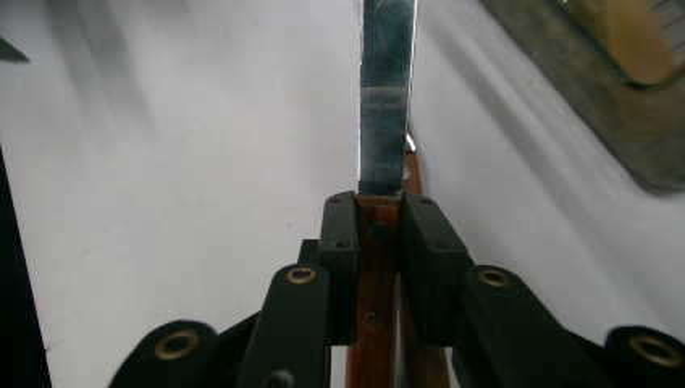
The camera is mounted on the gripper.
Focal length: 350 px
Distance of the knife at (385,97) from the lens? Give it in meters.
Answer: 0.086
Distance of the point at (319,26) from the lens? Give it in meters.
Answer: 0.184
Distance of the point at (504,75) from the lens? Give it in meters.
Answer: 0.157
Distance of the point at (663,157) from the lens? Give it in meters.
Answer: 0.121
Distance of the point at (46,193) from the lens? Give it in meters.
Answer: 0.189
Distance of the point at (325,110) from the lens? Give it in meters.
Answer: 0.170
